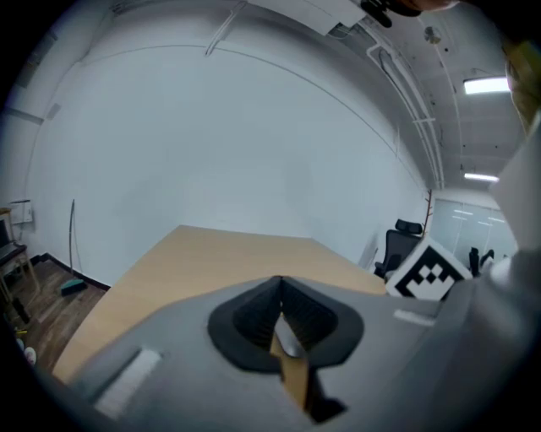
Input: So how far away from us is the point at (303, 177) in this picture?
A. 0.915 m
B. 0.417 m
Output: A
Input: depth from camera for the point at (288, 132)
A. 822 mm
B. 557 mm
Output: A
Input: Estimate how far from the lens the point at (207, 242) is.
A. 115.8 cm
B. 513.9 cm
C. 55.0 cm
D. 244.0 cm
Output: C
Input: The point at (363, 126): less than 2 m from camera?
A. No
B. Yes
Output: B
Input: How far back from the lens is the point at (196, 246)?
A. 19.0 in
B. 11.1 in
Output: A
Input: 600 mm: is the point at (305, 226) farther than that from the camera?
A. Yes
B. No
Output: A
